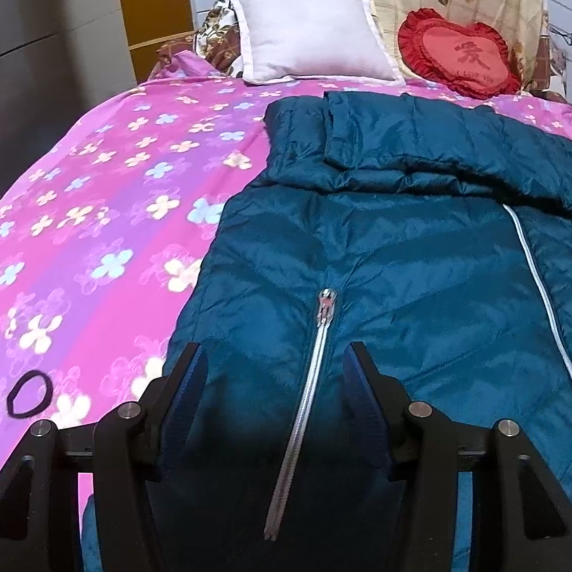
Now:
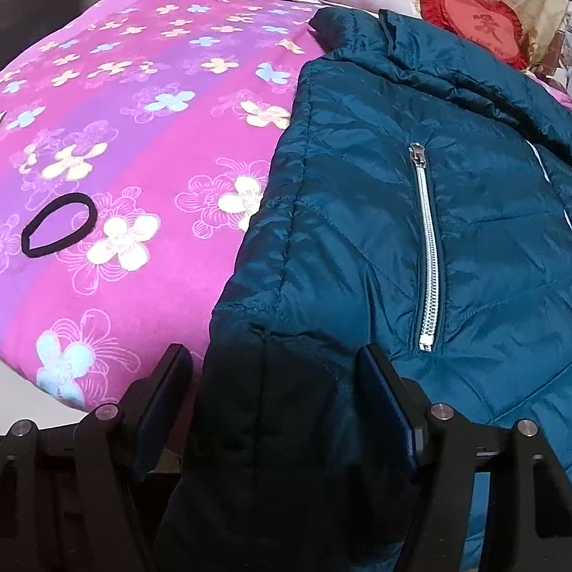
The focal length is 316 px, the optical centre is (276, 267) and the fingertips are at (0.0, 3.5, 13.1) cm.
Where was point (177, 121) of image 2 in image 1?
[113, 291]
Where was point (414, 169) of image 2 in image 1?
[314, 331]
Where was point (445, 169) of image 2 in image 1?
[359, 317]
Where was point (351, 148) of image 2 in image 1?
[237, 327]
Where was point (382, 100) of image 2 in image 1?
[301, 231]
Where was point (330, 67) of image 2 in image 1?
[248, 203]
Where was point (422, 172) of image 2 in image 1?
[324, 332]
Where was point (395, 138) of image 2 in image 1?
[297, 294]
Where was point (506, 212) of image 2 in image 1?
[426, 364]
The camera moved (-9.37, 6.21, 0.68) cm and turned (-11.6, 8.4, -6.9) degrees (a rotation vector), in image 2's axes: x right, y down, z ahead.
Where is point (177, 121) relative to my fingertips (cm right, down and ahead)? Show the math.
In image 1: (113, 291)
Lens distortion: too large to triangulate
Depth by eye ≈ 20.3 cm
Right of the camera ≈ -7.2 cm
Down from the camera ≈ -10.6 cm
Offset = (right, down, depth) − fingertips = (-7.2, -10.6, 20.3) − (0.0, 3.5, 13.1) = (-7.2, -14.1, 7.2) cm
If I closed now, would that point be between the fingertips? no
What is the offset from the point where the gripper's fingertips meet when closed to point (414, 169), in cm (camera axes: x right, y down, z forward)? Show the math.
In image 1: (314, 331)
Lens distortion: too large to triangulate
Depth by eye ≈ 17.6 cm
Right of the camera ≈ 8.5 cm
Down from the camera ≈ -6.1 cm
Offset = (right, down, depth) − fingertips = (8.5, -6.1, 17.6) − (0.0, 3.5, 13.1) = (8.5, -9.6, 4.5) cm
If I closed now, would that point be between the fingertips? no
